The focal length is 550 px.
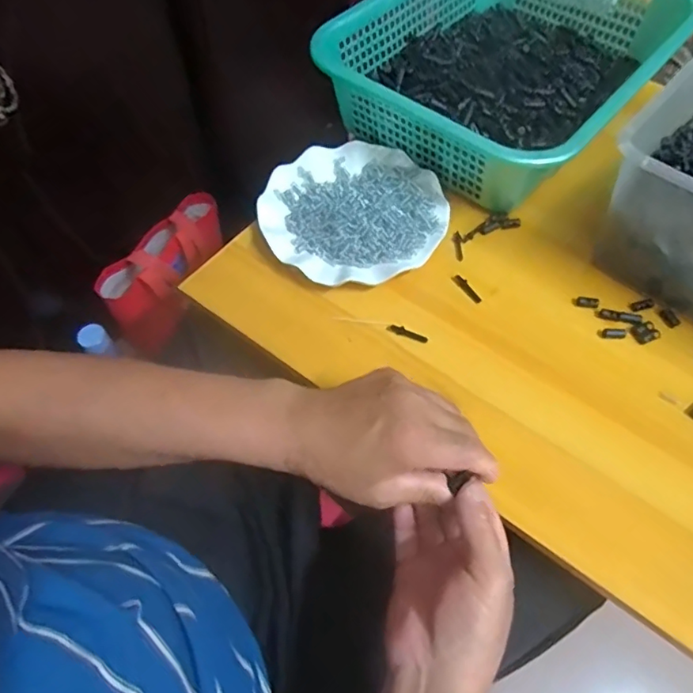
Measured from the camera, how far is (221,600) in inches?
16.11

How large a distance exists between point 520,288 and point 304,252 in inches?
8.22

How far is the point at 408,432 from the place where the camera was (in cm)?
32.4

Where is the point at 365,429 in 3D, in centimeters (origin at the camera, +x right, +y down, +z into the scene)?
(1.1, 5.1, 33.3)

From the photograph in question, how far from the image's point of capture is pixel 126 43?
2.335 ft

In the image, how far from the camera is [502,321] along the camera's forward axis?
0.500 m

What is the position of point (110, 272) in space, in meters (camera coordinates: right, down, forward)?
(-0.378, -0.119, 0.879)

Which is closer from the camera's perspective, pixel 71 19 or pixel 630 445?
pixel 630 445

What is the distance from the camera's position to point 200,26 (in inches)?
31.29

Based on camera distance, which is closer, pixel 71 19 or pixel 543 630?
pixel 543 630

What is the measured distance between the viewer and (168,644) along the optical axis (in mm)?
321

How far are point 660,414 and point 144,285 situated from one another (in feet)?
2.445

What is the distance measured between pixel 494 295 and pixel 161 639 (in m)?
0.383

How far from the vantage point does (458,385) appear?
1.541ft

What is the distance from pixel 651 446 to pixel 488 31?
54.6 cm

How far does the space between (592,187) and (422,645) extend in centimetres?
49.0

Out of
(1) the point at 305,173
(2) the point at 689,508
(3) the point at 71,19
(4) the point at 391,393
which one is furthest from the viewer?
(3) the point at 71,19

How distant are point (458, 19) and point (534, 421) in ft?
1.835

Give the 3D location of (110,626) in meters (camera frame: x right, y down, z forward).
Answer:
(-0.132, 0.157, 0.310)

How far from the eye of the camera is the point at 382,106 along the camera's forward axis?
556 mm

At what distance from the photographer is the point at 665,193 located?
0.466 meters

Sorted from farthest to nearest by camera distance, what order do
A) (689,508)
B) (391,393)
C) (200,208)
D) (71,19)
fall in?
(200,208), (71,19), (689,508), (391,393)

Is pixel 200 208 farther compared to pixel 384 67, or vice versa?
pixel 200 208
